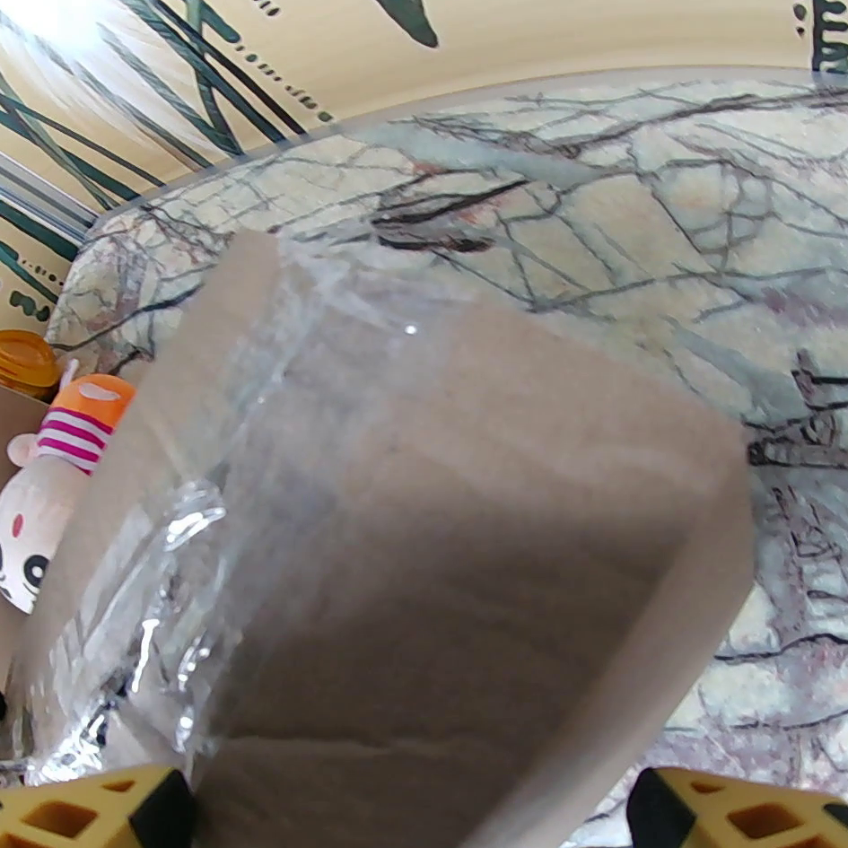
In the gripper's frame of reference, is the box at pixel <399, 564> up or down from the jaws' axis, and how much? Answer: The gripper should go 3.2 cm up.
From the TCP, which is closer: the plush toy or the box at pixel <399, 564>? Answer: Closer one's the box.
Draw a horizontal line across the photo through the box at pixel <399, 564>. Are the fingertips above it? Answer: No.
